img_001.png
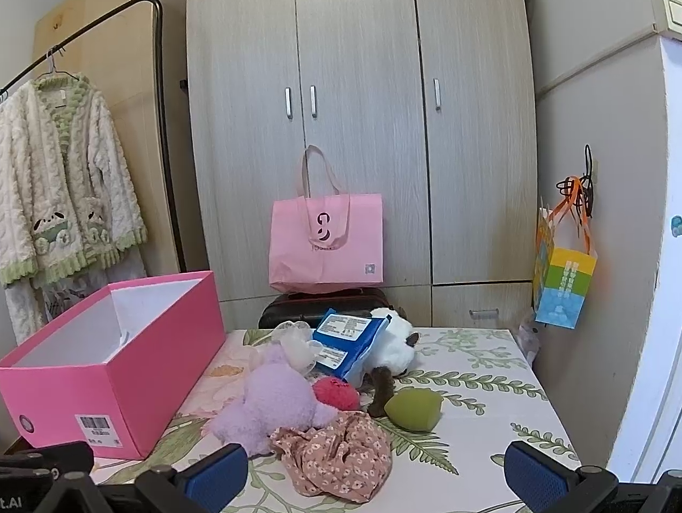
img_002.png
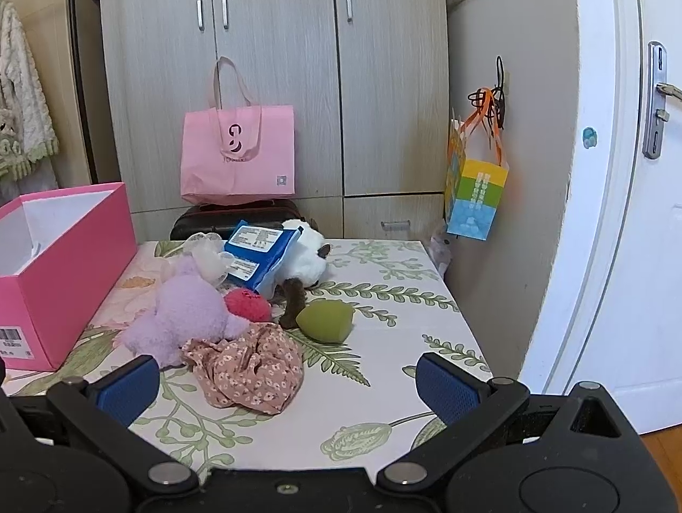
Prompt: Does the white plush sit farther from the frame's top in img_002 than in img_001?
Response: no

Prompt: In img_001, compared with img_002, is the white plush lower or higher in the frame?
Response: lower

